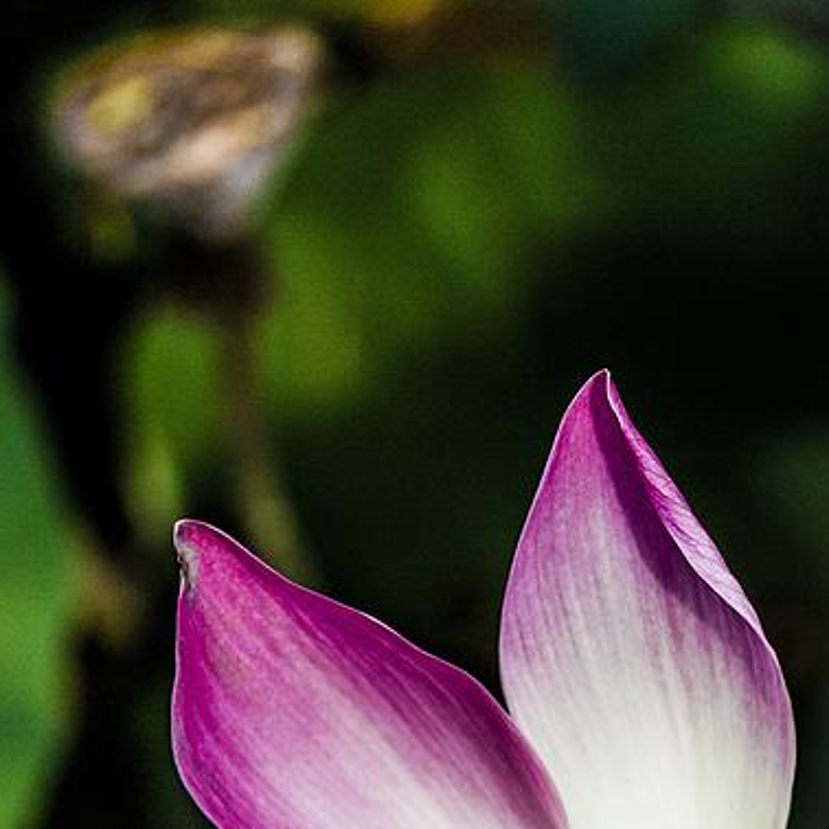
camera to the brown dried pod near <189, 119> distance pls
A rough figure will do. Write numbers in words.
Ninety-two centimetres.
Does the brown dried pod near <189, 119> measure wider than 15 centimetres across? Reply YES or NO.
NO.
